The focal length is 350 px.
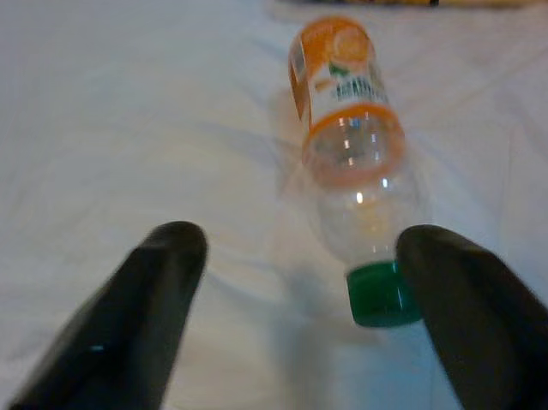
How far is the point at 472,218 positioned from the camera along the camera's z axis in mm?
176

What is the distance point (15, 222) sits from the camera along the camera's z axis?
293mm

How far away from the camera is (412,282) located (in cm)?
9.5

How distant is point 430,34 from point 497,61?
0.162ft

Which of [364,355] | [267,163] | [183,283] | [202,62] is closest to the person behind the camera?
[183,283]

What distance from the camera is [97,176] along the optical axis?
0.935ft

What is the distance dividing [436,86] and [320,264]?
0.14 metres

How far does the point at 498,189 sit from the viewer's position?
17.9 cm

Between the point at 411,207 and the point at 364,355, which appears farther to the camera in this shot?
the point at 411,207

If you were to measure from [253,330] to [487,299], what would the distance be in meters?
0.14

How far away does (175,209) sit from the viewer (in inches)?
9.53

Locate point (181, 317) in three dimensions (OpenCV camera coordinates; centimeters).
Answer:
(-2.1, 2.6, 8.1)

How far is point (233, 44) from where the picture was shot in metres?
0.31

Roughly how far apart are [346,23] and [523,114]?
0.11 meters

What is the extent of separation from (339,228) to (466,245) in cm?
11.8

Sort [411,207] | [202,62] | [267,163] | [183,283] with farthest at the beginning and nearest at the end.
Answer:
[202,62], [267,163], [411,207], [183,283]

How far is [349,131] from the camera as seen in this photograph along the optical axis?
17.8 centimetres

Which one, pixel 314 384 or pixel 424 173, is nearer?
pixel 314 384

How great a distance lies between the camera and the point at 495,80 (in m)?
0.21

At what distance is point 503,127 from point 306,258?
0.439 ft

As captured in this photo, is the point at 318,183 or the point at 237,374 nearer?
the point at 237,374

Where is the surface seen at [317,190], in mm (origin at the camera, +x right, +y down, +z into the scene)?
(27, -9, 214)

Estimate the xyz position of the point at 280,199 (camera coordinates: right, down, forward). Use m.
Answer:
(0.005, -0.003, 0.219)
